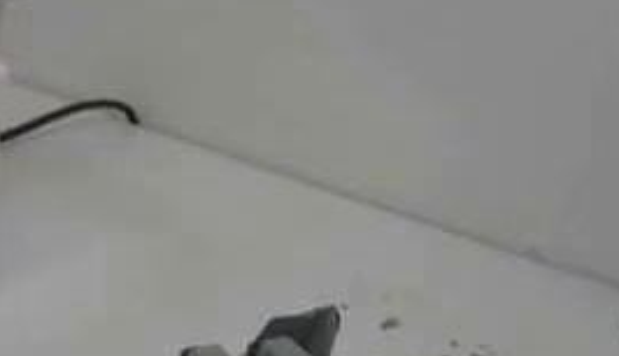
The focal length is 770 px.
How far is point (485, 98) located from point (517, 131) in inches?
1.27

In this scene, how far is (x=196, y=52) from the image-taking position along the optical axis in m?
0.635

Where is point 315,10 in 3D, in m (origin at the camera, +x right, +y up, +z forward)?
(0.006, 0.124, 0.575)

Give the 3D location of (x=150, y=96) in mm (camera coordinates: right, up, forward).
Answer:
(-128, 68, 668)

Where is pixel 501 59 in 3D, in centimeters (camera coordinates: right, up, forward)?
(13.2, 8.2, 51.6)

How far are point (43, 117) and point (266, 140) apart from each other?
0.164 m

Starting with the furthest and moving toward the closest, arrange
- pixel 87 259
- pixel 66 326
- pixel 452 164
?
pixel 452 164, pixel 87 259, pixel 66 326

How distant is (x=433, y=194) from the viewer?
567 mm

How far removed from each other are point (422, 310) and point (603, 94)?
0.615ft

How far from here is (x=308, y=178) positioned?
0.614 metres

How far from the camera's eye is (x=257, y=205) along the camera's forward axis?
56.2cm

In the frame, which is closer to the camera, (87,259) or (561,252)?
(87,259)

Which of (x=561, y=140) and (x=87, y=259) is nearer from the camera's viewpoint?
(x=87, y=259)

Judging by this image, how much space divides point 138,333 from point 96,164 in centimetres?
21.6

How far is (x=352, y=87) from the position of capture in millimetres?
577

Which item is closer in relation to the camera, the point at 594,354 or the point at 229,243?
the point at 594,354

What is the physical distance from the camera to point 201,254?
48.7 cm

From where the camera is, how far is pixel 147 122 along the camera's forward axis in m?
0.675

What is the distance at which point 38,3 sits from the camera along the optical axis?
70.3 centimetres

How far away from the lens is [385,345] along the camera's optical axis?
1.379ft

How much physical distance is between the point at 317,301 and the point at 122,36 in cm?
32.3

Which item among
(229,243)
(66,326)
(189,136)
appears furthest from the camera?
(189,136)

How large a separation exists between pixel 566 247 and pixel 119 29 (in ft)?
1.311
